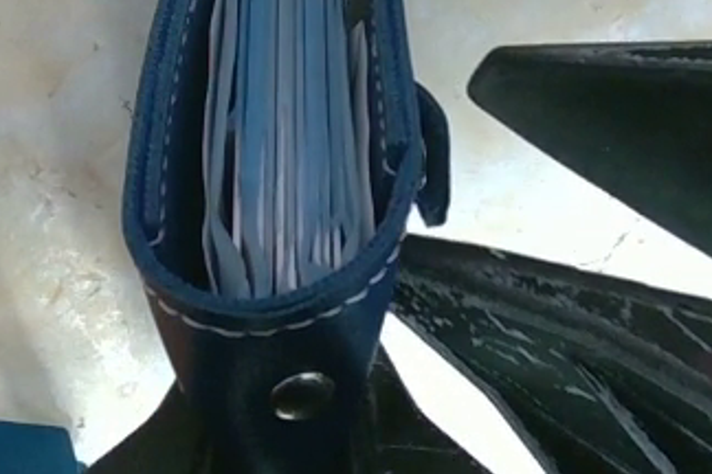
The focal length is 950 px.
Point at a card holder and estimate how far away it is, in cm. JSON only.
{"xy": [273, 343], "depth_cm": 8.4}
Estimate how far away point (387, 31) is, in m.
0.10
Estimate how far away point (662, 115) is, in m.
0.14
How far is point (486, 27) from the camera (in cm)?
17.4
